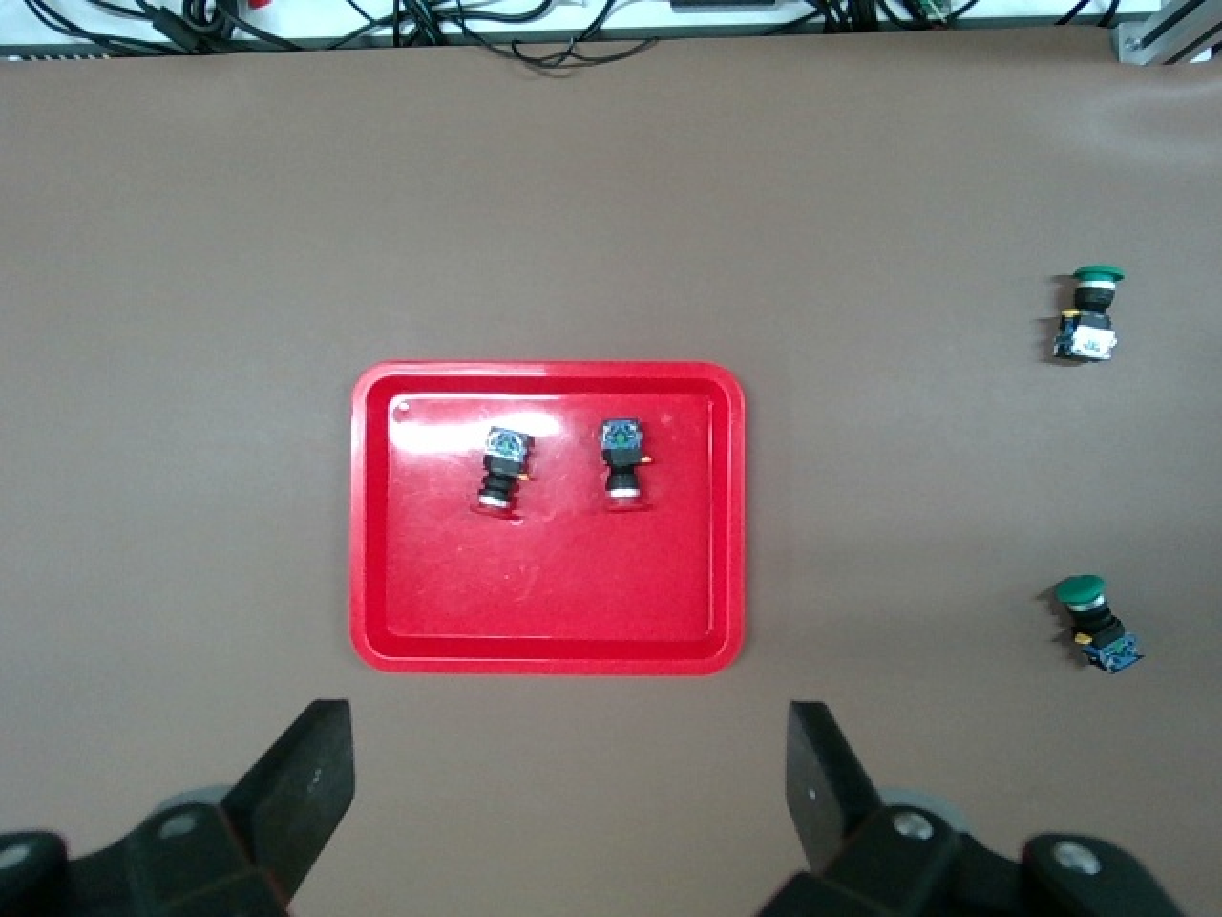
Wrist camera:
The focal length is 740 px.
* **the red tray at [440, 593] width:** 33.4 cm
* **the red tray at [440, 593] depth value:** 65.4 cm
